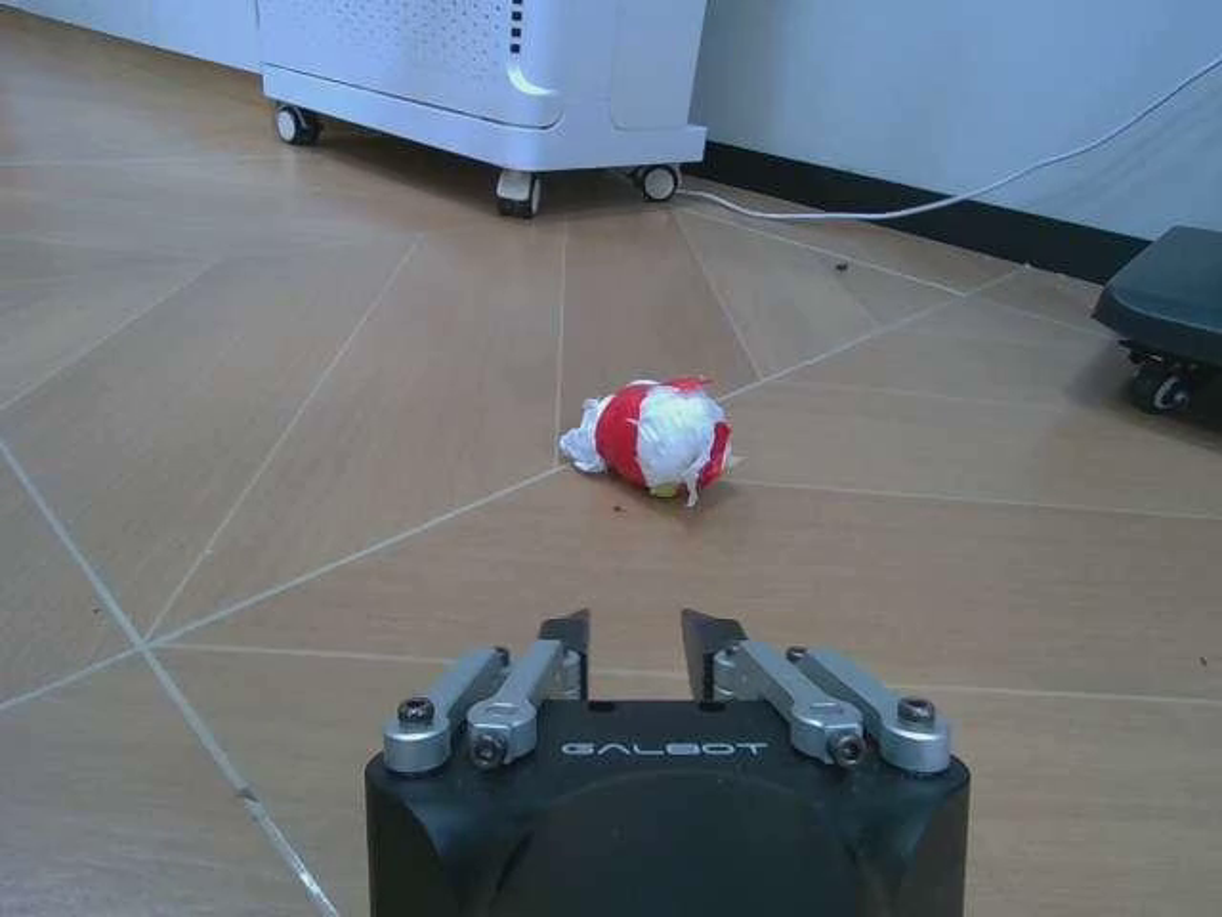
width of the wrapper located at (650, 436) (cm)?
5.4
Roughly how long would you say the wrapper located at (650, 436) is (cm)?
7.9
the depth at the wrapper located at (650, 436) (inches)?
13.8
